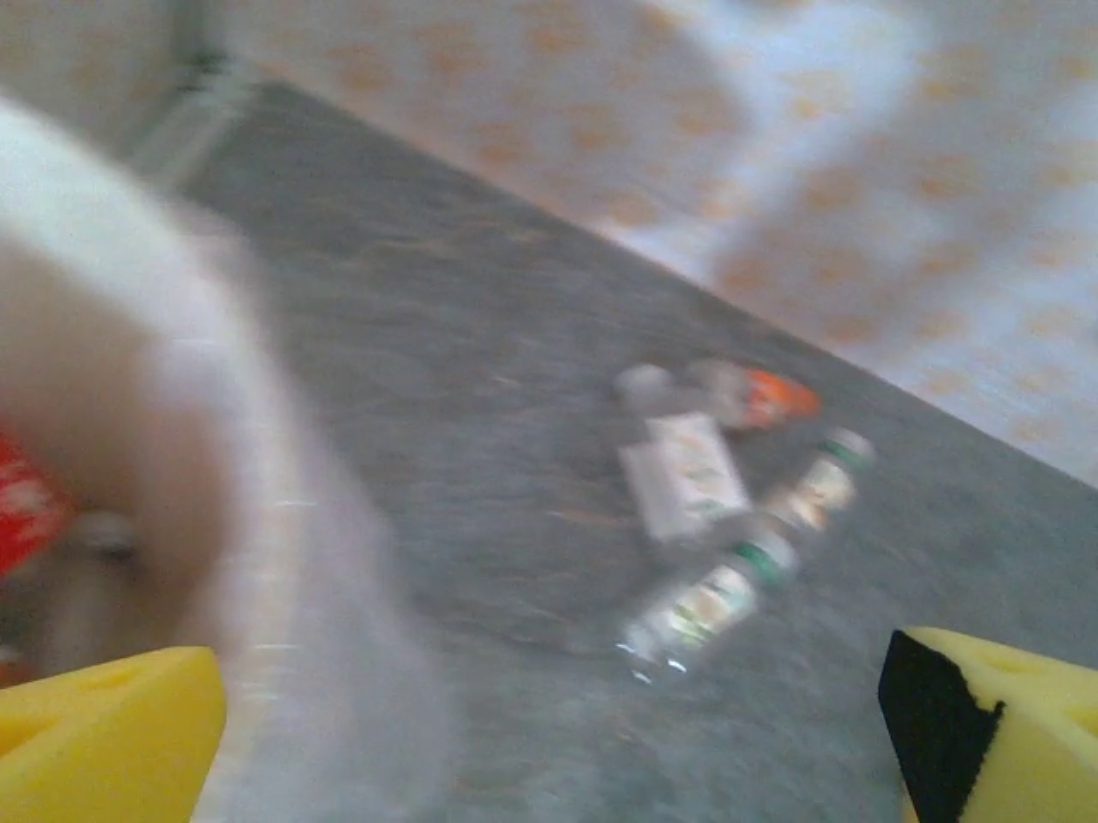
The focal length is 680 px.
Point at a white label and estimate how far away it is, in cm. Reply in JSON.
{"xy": [711, 492], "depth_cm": 53.6}
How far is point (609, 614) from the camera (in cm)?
51.2
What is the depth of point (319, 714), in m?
0.405
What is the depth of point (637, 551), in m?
0.548
